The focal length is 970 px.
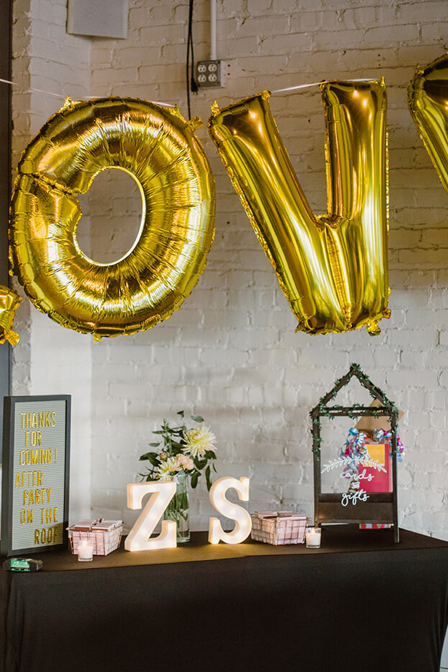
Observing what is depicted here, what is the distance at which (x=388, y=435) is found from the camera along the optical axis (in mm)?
3092

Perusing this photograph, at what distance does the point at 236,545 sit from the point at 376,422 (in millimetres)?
596

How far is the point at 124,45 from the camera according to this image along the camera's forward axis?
3.72 m

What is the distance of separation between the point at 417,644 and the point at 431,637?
2.0 inches

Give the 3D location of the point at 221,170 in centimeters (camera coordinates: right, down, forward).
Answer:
(-1, -62, 363)

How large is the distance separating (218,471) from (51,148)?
1.39 meters

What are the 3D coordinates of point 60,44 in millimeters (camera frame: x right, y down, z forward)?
(-614, -1094, 3622)

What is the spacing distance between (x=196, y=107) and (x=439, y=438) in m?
1.51

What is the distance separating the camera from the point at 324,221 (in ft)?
9.38

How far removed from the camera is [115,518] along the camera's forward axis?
3.68 m

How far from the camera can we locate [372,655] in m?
2.90

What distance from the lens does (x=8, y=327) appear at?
272 cm

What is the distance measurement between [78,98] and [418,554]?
6.83 feet

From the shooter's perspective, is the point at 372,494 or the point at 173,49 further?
the point at 173,49

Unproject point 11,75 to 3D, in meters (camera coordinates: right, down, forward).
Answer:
(-0.78, -0.96, 3.55)

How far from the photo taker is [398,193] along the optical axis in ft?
11.3

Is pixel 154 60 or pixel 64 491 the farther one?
pixel 154 60

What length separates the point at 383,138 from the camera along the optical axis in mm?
2919

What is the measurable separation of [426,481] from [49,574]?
55.1 inches

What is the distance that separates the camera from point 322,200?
3.52m

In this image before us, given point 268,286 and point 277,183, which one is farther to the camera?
point 268,286
